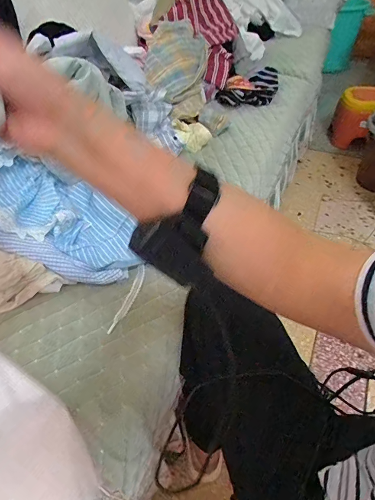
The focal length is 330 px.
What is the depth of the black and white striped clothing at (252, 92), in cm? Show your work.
Edge pixels: (215, 99), (278, 82)
Physical size ≈ 22.2 cm
Size in pixels = √((278 − 215)² + (99 − 82)²) = 65 px
Distance from the camera = focal length × physical size ÷ size in pixels = 330 × 22.2 ÷ 65 = 112.7 cm
